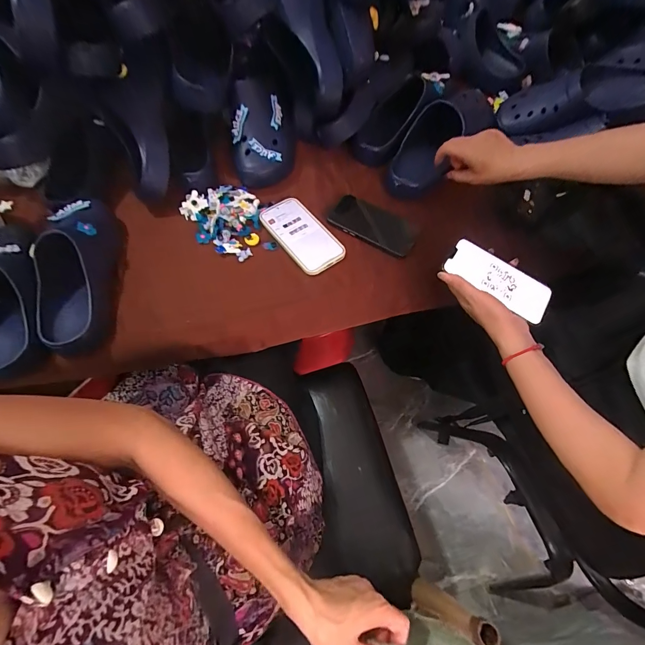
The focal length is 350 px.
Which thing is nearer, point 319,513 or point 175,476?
point 175,476

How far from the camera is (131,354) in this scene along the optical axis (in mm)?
533

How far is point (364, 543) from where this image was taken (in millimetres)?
648

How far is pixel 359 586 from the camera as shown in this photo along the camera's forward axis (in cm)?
36.6

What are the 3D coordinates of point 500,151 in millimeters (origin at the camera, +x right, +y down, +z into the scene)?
(289, -278, 562)

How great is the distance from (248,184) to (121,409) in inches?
20.15

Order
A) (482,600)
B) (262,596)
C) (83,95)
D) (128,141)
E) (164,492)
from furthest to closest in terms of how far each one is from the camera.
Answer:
(482,600), (128,141), (83,95), (262,596), (164,492)

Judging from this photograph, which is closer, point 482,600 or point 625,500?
point 625,500

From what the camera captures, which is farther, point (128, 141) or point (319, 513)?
point (128, 141)

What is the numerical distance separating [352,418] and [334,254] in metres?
0.320

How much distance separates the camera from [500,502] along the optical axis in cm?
101.7

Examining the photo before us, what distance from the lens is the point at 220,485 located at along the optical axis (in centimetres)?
33.9

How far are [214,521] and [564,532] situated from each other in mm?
657

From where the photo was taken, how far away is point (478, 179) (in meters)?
0.600

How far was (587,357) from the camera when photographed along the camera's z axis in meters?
0.559

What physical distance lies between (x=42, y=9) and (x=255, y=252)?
1.305 feet

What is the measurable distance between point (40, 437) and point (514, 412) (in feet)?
2.241

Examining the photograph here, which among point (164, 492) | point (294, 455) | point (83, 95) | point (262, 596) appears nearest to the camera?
point (164, 492)

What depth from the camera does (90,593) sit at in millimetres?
204

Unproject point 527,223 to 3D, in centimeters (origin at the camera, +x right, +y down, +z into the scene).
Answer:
(37.2, -18.0, 62.6)

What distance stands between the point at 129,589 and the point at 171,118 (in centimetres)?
78.9

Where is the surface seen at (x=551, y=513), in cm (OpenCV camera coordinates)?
(43.2, 36.1, 65.1)

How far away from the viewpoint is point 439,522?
0.993m
